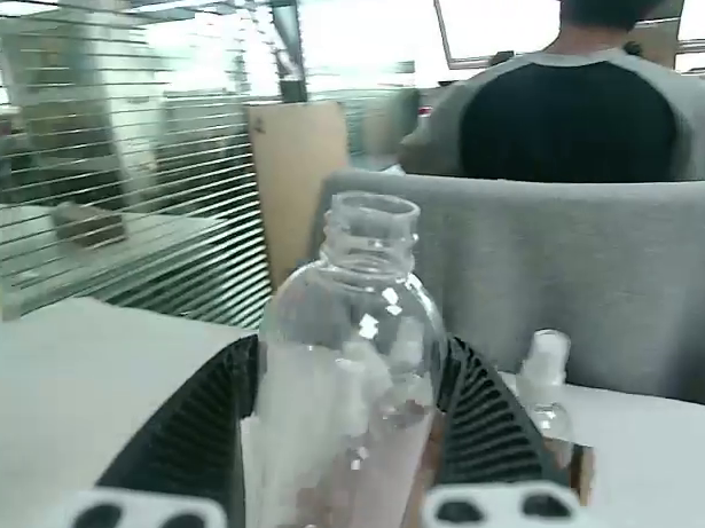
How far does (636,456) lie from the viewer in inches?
16.17

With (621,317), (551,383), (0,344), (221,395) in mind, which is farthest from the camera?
(0,344)

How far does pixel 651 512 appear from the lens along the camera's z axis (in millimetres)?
357

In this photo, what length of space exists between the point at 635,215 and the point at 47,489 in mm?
536

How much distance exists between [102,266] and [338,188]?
0.57m

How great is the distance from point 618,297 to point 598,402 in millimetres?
103

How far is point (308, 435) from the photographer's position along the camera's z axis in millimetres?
127

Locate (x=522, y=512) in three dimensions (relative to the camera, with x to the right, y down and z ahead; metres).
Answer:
(0.025, 0.036, 0.074)

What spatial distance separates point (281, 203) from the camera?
1191mm

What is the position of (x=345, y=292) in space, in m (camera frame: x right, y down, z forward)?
(-0.002, 0.007, 0.121)

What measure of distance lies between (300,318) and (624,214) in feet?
1.32

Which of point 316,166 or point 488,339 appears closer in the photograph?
point 488,339

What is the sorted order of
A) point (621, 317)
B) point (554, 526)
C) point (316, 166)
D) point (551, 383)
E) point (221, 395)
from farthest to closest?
point (316, 166), point (621, 317), point (551, 383), point (221, 395), point (554, 526)

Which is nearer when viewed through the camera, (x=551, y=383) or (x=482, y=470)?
(x=482, y=470)

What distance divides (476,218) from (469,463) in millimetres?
414

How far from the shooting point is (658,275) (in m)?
0.44

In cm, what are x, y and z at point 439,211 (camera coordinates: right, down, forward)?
(8.5, -5.2, 50.3)

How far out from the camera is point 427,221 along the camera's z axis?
51.4 cm

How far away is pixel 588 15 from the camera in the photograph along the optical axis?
0.73 m

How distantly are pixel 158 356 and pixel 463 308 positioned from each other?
1.197ft

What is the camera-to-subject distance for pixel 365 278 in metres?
0.12

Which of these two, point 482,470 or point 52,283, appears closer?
point 482,470

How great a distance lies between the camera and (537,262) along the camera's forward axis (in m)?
0.48
